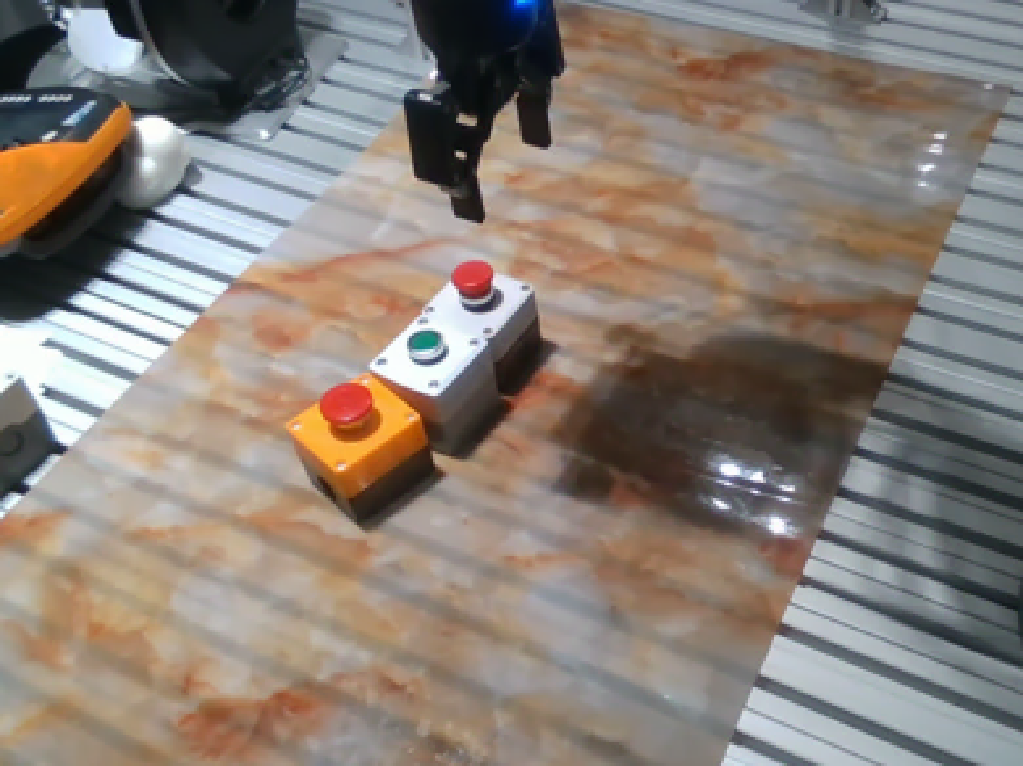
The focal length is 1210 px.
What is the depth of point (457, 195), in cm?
78.0
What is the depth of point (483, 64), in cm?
74.5
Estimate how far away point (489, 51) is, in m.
0.720
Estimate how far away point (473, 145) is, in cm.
76.0
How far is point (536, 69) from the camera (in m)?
0.792
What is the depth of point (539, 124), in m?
0.843
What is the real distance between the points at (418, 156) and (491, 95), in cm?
5.9
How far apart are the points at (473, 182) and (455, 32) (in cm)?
9.9
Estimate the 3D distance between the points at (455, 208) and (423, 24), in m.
0.120
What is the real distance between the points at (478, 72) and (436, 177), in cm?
6.9
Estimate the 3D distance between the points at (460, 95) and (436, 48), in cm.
3.0
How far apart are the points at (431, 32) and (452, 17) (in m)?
0.022
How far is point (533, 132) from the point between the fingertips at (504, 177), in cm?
4.3
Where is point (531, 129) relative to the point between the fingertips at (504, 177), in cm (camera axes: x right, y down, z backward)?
1.6, -3.7, -1.7
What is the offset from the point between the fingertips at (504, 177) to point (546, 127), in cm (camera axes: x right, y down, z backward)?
2.8, -3.7, -0.9
